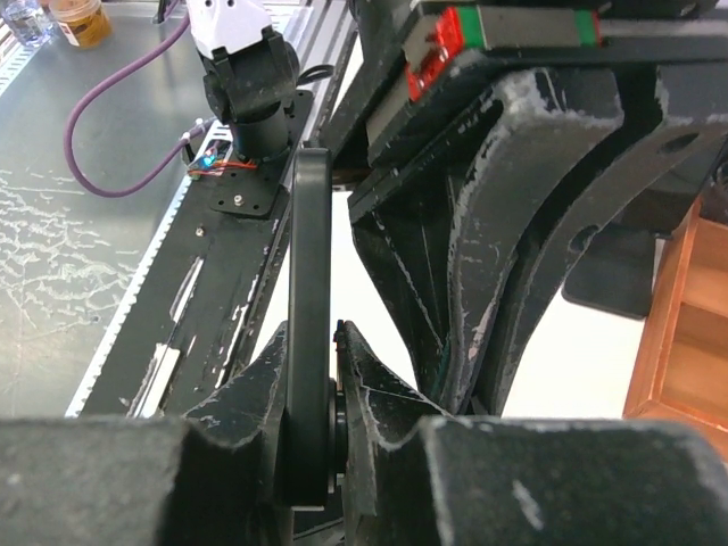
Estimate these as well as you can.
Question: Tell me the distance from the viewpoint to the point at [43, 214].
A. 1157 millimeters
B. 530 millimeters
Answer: B

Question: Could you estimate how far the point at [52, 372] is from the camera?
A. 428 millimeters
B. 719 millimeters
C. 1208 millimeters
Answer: A

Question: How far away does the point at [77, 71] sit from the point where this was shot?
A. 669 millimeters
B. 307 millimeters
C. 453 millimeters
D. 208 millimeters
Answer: A

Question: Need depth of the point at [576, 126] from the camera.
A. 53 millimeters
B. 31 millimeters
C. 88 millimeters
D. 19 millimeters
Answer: C

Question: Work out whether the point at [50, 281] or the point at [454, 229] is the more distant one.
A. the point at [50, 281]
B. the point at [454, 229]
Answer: A

